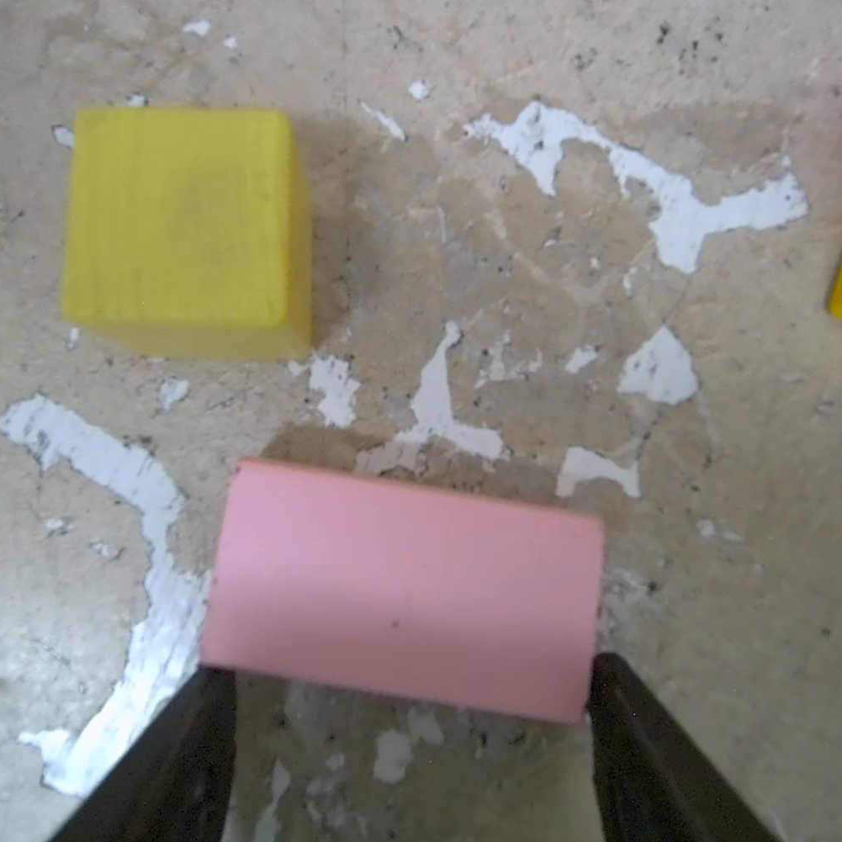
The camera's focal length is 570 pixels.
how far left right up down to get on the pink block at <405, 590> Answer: The offset is 0.0 cm to the right and 2.0 cm up.
